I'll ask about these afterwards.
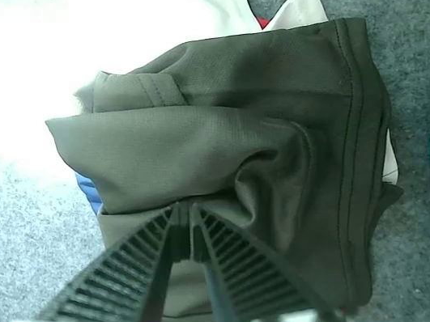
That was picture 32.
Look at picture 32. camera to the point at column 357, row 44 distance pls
Approximately 22.1 cm.
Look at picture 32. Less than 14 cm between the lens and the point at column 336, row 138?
No.
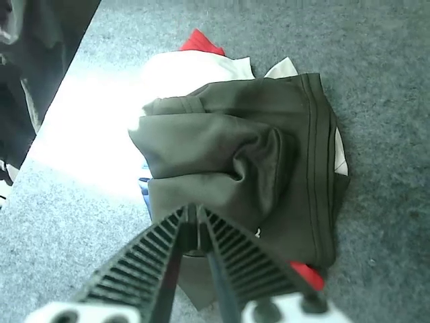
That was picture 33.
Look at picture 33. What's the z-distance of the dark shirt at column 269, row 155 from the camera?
Approximately 26.5 cm.
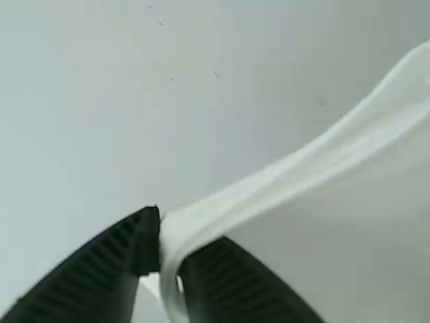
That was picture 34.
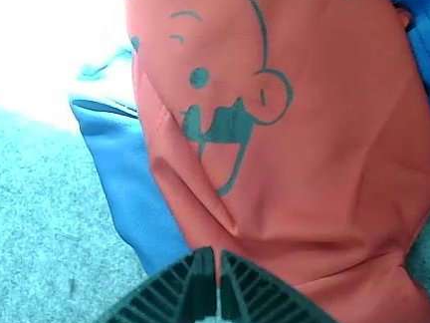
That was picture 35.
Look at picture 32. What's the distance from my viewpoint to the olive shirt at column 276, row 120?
Approximately 20.2 cm.
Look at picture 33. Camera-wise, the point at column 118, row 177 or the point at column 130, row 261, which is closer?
The point at column 130, row 261.
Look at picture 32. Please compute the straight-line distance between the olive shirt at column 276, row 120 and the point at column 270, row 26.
Approximately 7.8 cm.
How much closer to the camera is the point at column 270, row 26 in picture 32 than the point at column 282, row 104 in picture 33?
4.9 cm.
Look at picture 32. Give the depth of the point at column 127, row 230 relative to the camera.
Approximately 20.5 cm.
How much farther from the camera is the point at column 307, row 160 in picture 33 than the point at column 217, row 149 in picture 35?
6.8 cm.
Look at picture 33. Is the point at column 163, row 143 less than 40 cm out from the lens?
Yes.
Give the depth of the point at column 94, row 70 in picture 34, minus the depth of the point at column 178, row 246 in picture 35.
6.7 cm.
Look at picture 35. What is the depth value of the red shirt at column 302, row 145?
Approximately 21.9 cm.
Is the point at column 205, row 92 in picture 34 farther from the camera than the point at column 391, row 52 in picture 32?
Yes.
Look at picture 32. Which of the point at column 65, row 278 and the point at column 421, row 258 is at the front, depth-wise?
The point at column 421, row 258.
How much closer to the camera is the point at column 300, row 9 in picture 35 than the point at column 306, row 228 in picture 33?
7.0 cm.
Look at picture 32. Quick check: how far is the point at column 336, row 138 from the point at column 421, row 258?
Approximately 11.6 cm.
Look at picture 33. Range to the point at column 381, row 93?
Approximately 33.2 cm.
